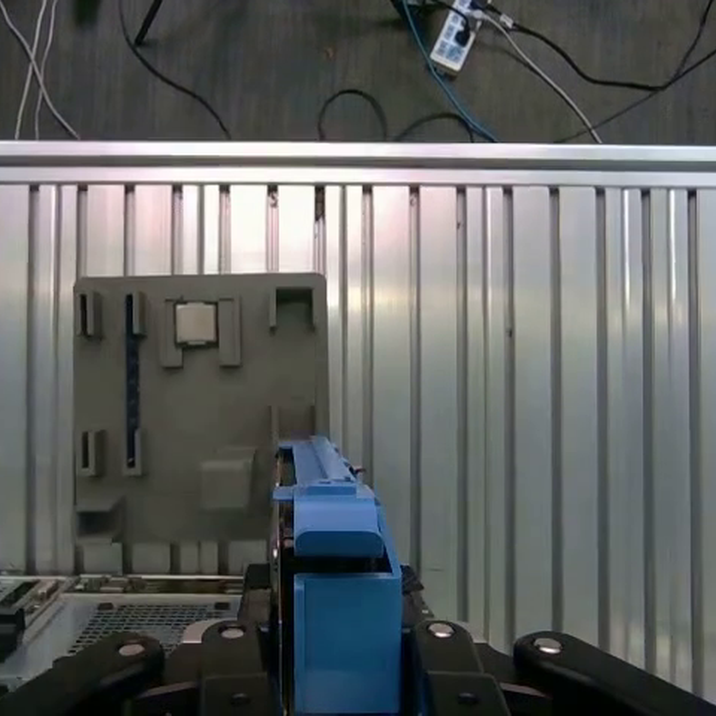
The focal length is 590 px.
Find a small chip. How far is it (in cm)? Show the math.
Pixel: (196, 324)
Edges: (196, 302), (196, 345)
Size in the image = 345 - 302 = 43 px
Physical size ≈ 3.5 cm
Depth = focal length * physical size / size in the image = 590 * 3.5 / 43 = 48.0 cm
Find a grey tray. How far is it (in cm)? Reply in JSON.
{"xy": [202, 433], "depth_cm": 48.4}
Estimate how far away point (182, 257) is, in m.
0.50
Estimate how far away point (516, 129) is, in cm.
136.8
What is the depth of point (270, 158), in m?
0.50
